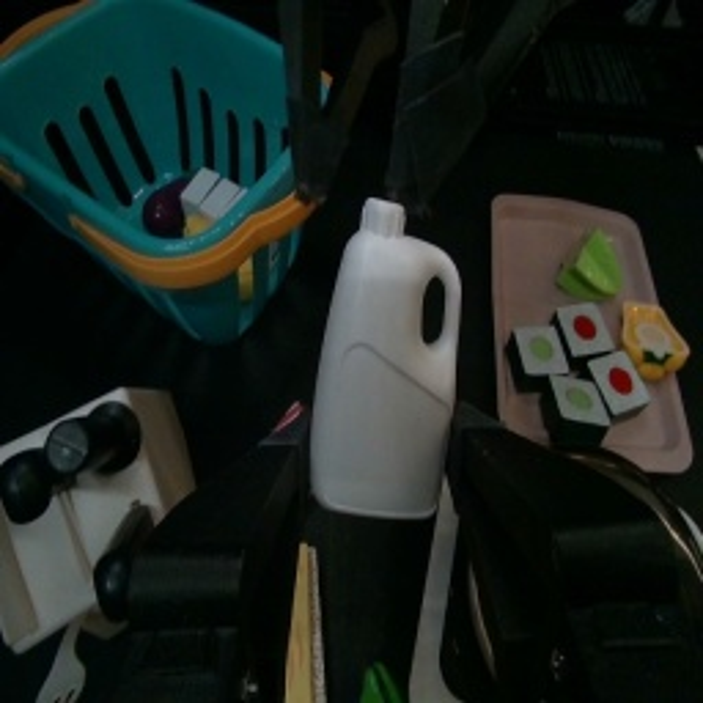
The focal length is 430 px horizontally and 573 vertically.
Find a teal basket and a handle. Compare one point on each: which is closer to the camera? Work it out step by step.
Teal basket: pixel (105, 102), depth ≈ 32.4 cm
Handle: pixel (20, 39), depth ≈ 28.6 cm
Comparison: 28.6 < 32.4
Closer to the camera: handle
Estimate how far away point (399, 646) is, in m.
0.246
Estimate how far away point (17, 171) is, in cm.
23.2
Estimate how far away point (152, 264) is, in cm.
21.5
